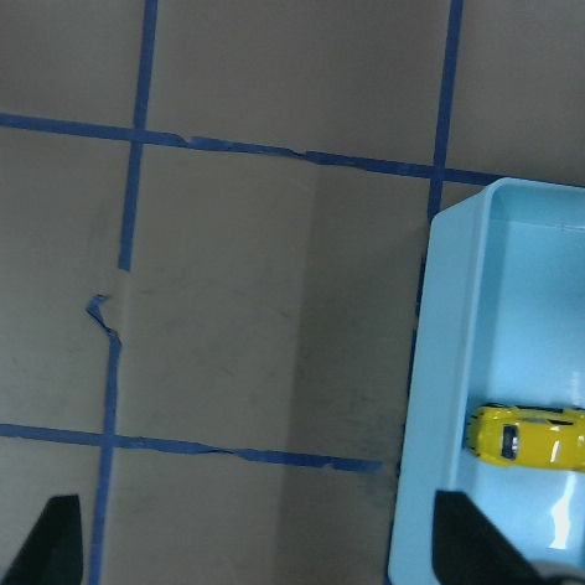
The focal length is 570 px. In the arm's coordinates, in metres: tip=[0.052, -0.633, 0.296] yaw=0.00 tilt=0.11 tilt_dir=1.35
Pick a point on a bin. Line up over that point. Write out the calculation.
Bin: pixel (419, 410)
Where the gripper would land: (219, 376)
Gap right in the image ≈ 0.150 m
Gap up in the image ≈ -0.026 m
Image right, in the arm's axes = (cos(yaw), sin(yaw)) = (cos(0.00), sin(0.00)) = (1.000, 0.000)
Image up, in the arm's axes = (-sin(yaw), cos(yaw)) = (0.000, 1.000)
Move = gap right × image right + gap up × image up = 0.150 × (1.000, 0.000) + (-0.026) × (0.000, 1.000) = (0.150, -0.026) m
Goal = tip + move = (0.052, -0.633) + (0.150, -0.026) = (0.202, -0.659) m
Length of the move = √(0.150² + (-0.026)²) = 0.152 m
Lined up before moving (within 0.02 m)? 0.152 ≥ 0.02, so no
